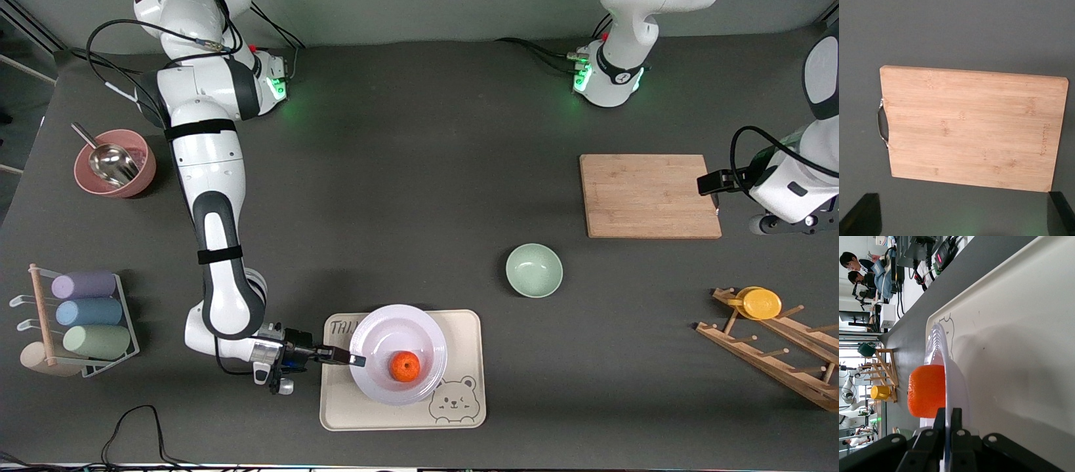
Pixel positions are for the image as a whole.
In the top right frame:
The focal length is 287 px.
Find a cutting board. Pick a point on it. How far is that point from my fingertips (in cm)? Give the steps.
Where the fingertips would meet: at (964, 210), depth ≈ 16.4 cm
Cutting board: at (974, 127), depth ≈ 53.3 cm
Ahead = object depth - fingertip depth = 53.3 - 16.4 = 36.9 cm
Right of the fingertips ≈ -0.5 cm
Down from the fingertips ≈ -1.5 cm
Straight-line distance = √(ahead² + right² + down²) = √(36.9² + (-0.5)² + (-1.5)²) = 36.9 cm
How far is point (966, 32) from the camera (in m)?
0.480
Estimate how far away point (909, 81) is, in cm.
51.2
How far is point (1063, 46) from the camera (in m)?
0.472
